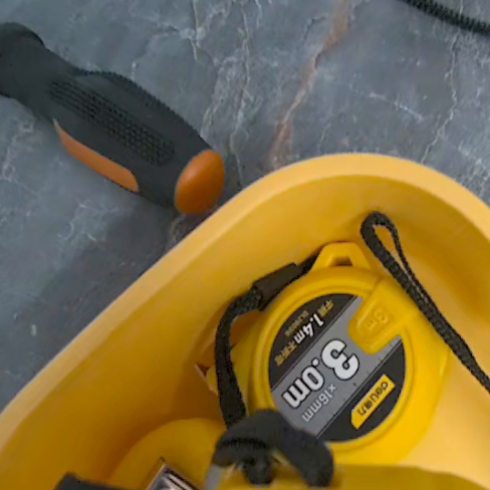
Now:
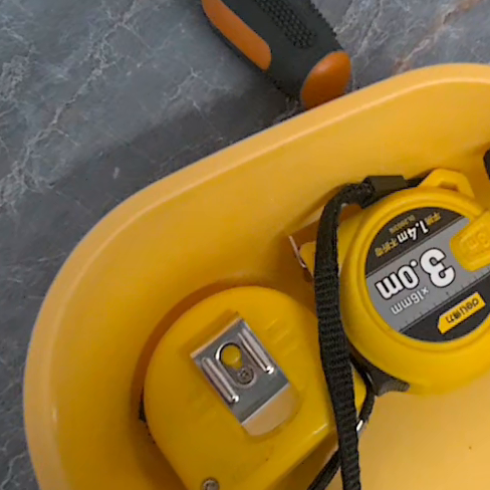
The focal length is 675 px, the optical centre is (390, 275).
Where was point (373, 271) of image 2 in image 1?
[277, 382]
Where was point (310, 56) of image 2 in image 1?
[173, 170]
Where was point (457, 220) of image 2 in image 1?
[351, 302]
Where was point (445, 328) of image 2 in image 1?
[359, 422]
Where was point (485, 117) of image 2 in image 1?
[343, 200]
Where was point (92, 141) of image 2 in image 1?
[4, 305]
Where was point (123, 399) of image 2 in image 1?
out of view
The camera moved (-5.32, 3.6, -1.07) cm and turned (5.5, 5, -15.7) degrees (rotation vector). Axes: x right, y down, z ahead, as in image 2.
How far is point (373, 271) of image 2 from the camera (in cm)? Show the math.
Match in image 1: (277, 382)
Lens distortion: small, but non-square pixels can throw off triangulation
Depth by eye ≈ 19.8 cm
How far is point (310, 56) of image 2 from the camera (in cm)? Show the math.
Match in image 1: (173, 170)
Lens distortion: small, but non-square pixels can throw off triangulation
Depth by eye ≈ 22.1 cm
